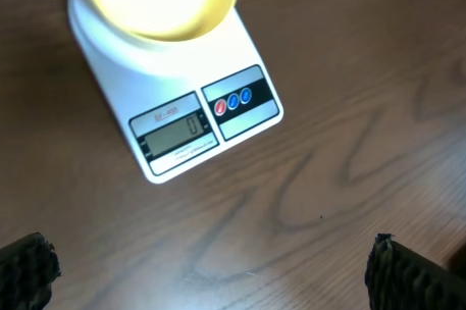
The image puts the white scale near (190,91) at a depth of 30 cm.
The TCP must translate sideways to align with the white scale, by 2 cm to the left.
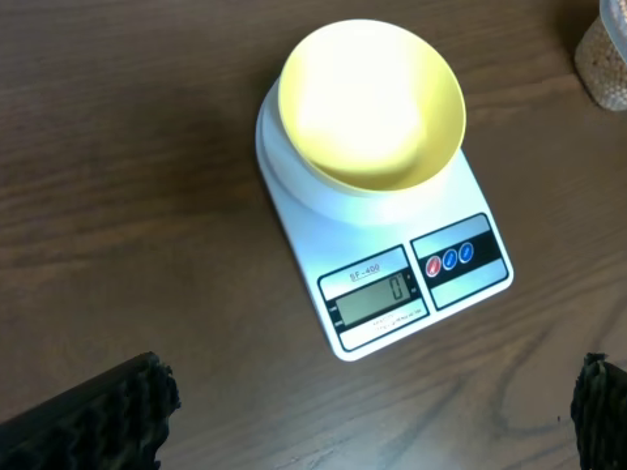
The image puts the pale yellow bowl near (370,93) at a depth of 30 cm.
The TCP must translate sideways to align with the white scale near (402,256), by 2 cm to the right.
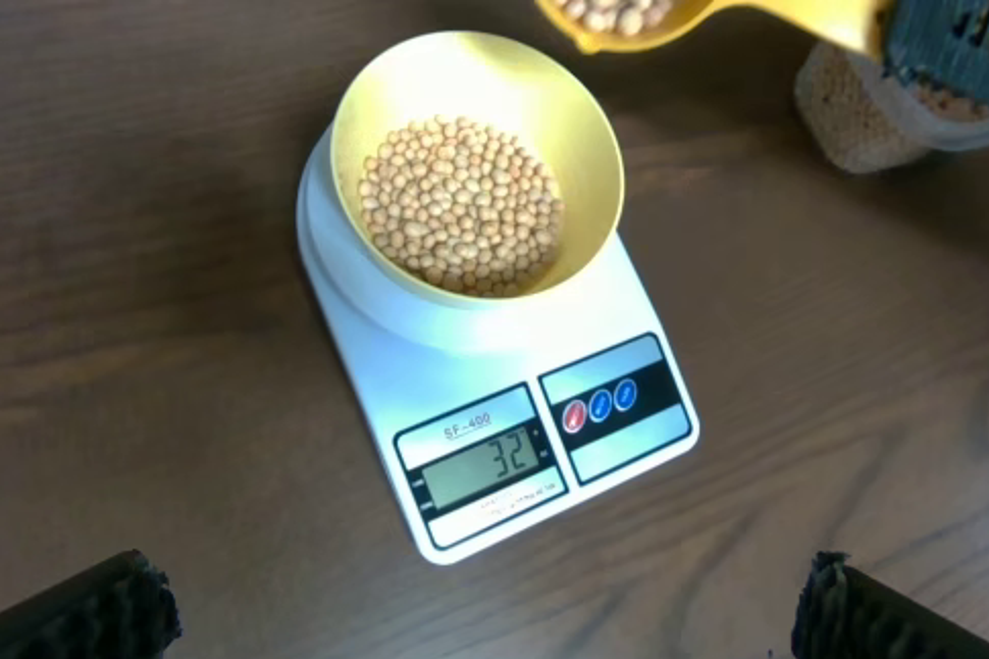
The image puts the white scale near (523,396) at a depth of 31 cm.
